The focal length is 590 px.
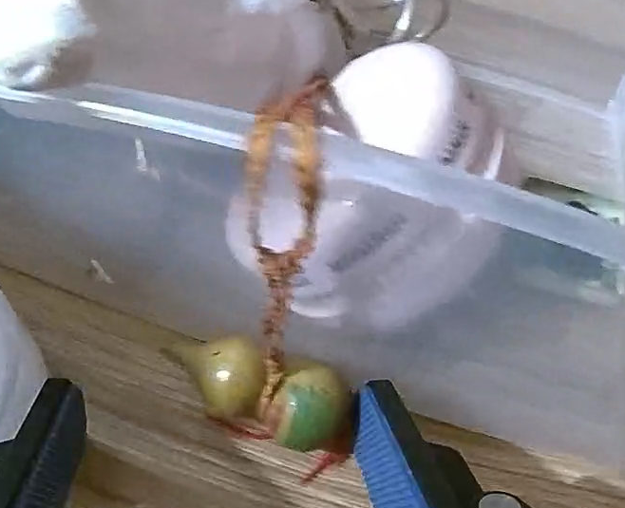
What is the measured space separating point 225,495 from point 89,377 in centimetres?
4.5

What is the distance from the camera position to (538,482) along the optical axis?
12.5cm

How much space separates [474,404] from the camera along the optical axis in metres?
0.124

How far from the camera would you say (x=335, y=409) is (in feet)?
0.380

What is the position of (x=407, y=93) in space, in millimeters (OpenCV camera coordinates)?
(19, -30, 109)

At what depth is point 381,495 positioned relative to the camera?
3.87 inches

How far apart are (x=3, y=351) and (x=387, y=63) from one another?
9.7 cm

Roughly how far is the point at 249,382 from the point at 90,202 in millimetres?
47

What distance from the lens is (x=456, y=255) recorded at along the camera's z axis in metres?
0.086

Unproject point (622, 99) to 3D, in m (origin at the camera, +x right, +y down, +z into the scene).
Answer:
(0.125, -0.059, 0.204)

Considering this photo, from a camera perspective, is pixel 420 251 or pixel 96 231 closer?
pixel 420 251

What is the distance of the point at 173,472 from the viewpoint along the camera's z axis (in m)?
0.122

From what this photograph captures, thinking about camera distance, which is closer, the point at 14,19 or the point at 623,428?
the point at 14,19

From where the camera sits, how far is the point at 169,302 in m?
0.134

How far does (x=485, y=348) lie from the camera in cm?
10.5

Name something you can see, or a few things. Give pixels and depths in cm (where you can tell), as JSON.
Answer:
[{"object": "braided orange cord", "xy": [280, 151]}, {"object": "storage bin", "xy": [413, 360], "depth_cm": 11.8}]

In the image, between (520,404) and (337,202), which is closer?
(337,202)

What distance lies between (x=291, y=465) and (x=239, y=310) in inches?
1.45
